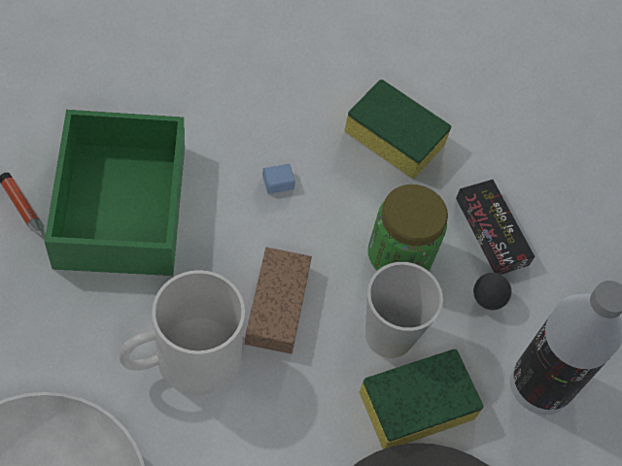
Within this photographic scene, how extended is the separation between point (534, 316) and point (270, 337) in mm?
288

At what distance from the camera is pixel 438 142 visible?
3.715 feet

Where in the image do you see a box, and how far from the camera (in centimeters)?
(495,227), 109.8 centimeters

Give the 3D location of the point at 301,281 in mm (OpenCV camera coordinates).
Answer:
(-10, 50, 1037)

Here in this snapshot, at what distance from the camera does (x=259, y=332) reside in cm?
100.4

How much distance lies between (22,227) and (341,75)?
415mm

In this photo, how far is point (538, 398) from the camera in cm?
99.0

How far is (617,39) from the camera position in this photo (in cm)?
128.2

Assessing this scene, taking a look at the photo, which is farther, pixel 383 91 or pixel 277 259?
pixel 383 91

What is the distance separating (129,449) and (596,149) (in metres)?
0.65

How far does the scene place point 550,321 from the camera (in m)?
0.91

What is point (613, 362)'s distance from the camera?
3.463 ft

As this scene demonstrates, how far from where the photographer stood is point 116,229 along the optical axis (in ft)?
3.53

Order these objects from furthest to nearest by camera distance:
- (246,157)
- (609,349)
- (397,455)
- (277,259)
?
(246,157) → (277,259) → (397,455) → (609,349)

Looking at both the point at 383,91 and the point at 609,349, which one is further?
the point at 383,91

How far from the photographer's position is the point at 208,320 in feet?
3.38

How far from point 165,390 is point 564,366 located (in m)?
0.39

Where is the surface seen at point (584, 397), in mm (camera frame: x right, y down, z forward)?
(281, 169, 1033)
